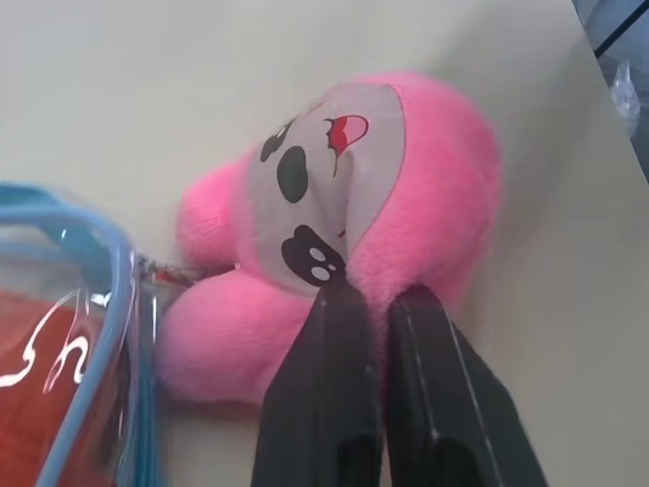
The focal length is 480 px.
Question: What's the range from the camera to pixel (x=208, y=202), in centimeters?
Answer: 14 cm

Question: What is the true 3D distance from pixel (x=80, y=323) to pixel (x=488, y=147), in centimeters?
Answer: 10 cm

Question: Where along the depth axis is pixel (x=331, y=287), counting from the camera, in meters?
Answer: 0.08 m

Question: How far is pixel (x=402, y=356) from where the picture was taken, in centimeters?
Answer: 7 cm

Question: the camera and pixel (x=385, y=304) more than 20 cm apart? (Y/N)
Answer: N

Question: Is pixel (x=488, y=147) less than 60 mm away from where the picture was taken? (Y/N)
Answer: N

